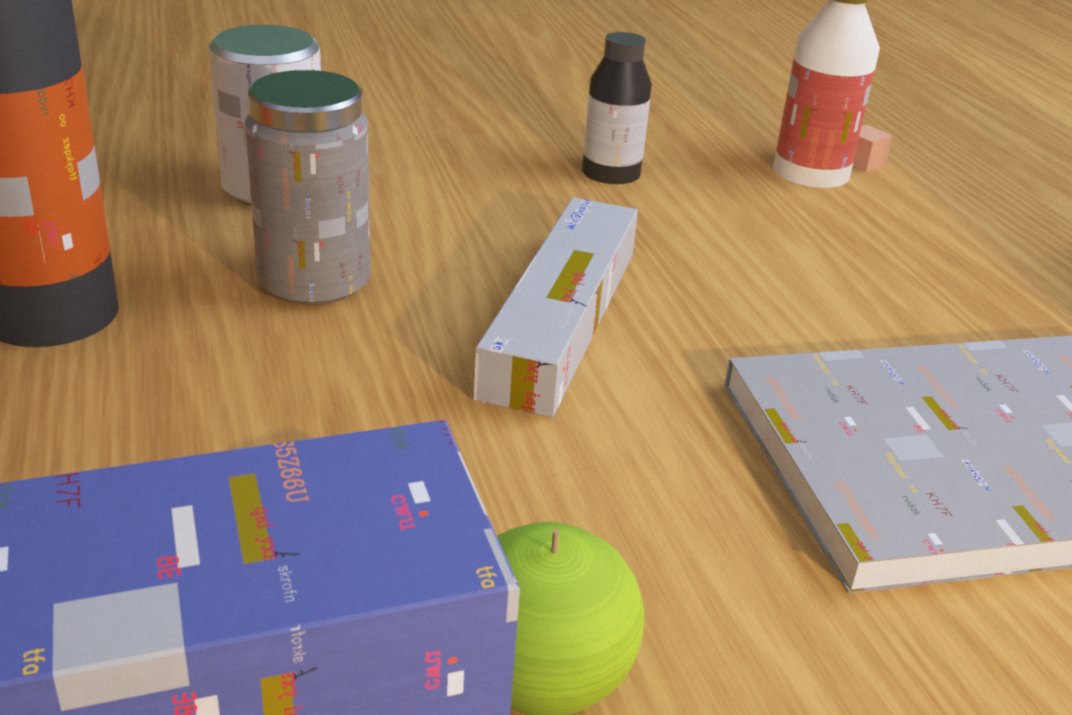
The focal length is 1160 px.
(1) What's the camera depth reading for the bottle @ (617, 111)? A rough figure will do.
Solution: About 863 millimetres from the camera.
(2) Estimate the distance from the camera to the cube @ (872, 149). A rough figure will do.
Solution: The depth is 936 millimetres.
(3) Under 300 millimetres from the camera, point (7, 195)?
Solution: Nope
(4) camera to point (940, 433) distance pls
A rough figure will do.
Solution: Somewhere near 614 millimetres.
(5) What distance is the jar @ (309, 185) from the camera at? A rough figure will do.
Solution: Its depth is about 668 millimetres.
